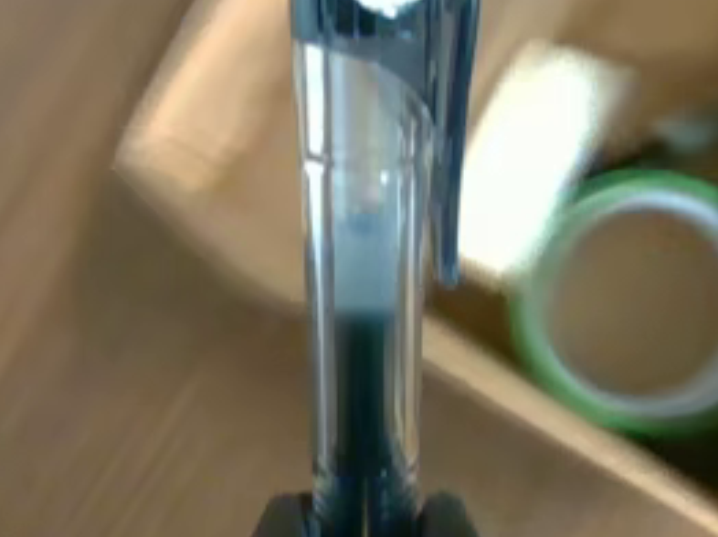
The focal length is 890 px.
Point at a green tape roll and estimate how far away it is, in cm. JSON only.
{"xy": [686, 406], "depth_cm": 30.5}
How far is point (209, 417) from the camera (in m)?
0.389
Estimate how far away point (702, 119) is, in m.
0.358
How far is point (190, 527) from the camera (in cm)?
38.7
